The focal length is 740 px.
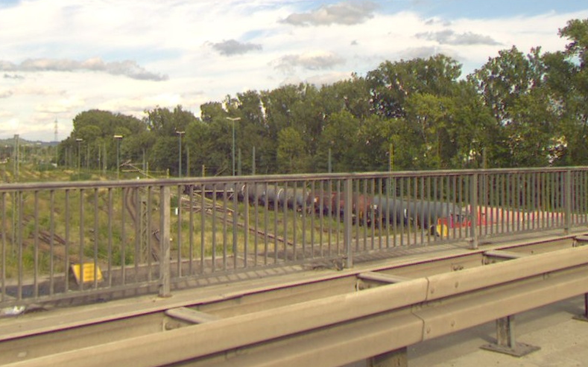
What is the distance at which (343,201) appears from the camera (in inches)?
321

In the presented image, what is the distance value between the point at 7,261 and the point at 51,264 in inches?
256

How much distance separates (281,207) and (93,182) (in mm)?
2182

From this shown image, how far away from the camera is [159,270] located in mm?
62026

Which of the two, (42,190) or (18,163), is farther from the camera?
(18,163)

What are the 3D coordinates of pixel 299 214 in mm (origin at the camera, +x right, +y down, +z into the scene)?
(38, 302, 7585)

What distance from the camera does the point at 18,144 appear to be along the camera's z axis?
6227cm

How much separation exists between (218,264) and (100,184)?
55904 millimetres

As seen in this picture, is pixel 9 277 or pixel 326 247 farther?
pixel 9 277

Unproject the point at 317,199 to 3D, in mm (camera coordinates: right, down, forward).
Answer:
(232, 147, 7780)

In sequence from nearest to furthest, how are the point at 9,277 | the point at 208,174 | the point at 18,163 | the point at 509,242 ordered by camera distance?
1. the point at 208,174
2. the point at 509,242
3. the point at 9,277
4. the point at 18,163

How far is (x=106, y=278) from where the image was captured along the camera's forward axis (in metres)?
58.3

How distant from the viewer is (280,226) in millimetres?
7386

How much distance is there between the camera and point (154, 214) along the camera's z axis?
627cm

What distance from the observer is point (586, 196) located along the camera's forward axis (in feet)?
39.4

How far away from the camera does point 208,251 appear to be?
69.7 m

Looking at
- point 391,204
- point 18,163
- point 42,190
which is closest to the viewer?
point 42,190

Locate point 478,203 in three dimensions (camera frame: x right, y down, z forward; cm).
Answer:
(233, 23, 996)

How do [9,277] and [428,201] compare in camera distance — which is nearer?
[428,201]

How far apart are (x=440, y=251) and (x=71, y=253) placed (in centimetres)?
6600

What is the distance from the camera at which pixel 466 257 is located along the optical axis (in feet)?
29.7

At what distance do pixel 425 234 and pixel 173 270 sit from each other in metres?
52.9

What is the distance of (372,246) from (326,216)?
1.75 metres
